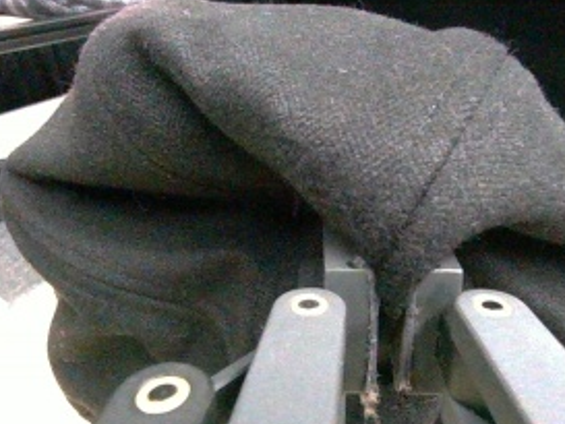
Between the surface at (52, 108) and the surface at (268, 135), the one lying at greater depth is the surface at (52, 108).
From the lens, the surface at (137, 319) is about 11.7 centimeters away.
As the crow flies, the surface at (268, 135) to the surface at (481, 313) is 4.7 centimeters.
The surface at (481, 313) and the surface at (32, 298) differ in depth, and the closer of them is the surface at (481, 313).
